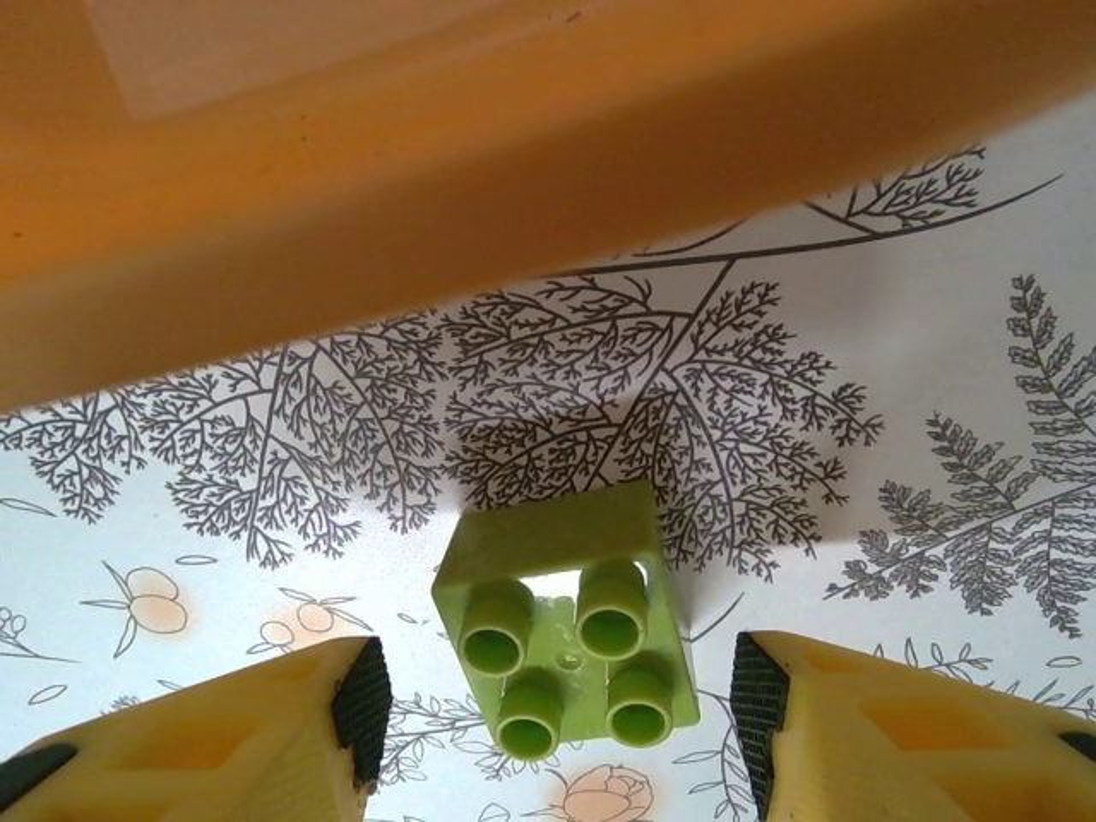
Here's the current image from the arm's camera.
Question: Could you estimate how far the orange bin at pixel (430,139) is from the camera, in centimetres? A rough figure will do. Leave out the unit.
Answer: 8

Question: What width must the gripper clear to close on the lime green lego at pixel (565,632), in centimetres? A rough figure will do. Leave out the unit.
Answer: 3

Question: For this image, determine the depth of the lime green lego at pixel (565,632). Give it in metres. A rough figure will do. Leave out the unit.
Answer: 0.09

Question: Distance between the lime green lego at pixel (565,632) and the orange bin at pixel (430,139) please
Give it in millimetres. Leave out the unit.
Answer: 67

